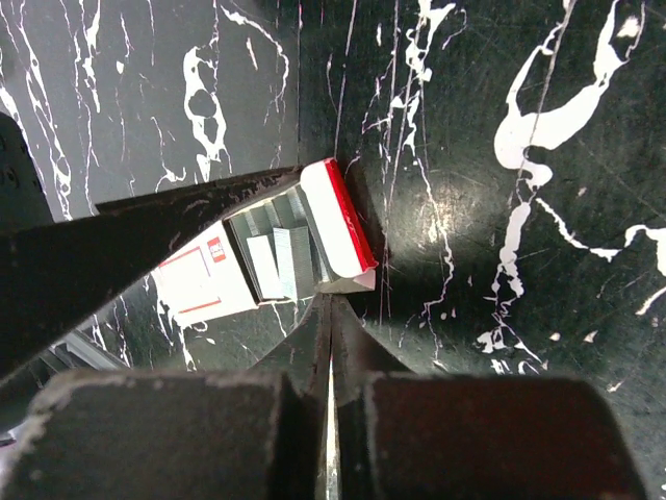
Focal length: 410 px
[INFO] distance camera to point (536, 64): 9.5 centimetres
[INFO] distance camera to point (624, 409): 10.5 centimetres
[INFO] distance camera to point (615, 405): 10.6 centimetres
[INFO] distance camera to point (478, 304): 12.1 centimetres
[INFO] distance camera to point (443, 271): 12.4 centimetres
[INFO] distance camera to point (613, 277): 9.8 centimetres
